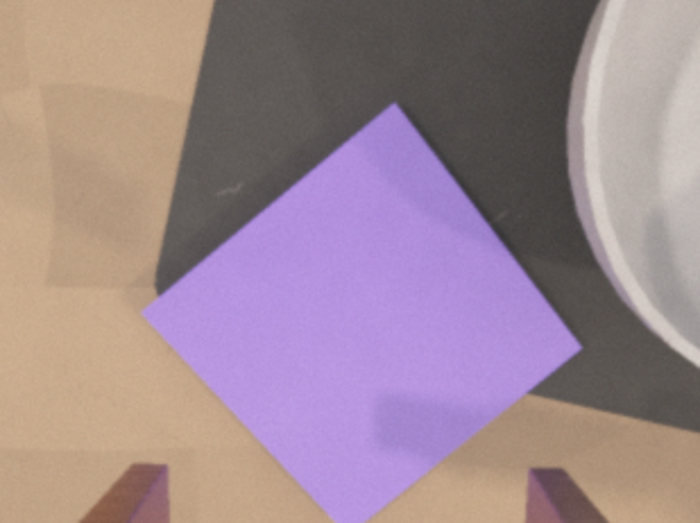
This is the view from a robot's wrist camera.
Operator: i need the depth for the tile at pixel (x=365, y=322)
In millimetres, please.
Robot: 175 millimetres
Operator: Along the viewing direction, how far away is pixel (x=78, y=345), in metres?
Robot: 0.177 metres
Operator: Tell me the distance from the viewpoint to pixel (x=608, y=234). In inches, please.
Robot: 5.1 inches
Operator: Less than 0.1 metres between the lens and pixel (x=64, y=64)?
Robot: No
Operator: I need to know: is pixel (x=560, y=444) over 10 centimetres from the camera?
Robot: Yes
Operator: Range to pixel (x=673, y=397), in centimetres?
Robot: 19.0 centimetres
